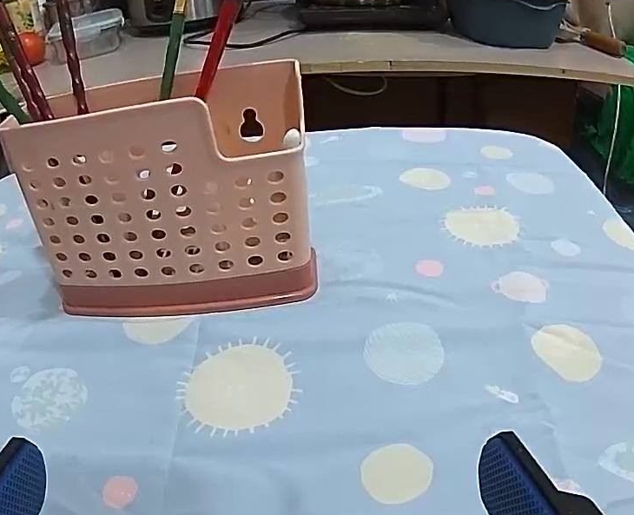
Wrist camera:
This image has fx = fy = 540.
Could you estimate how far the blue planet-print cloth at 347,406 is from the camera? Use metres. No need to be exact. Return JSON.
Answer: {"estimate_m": 0.28}
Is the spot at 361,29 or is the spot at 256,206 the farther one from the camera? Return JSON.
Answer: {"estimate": "spot at 361,29"}
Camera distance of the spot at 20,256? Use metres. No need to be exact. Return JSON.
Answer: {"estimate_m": 0.43}
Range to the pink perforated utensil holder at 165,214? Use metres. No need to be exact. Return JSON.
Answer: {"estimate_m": 0.32}
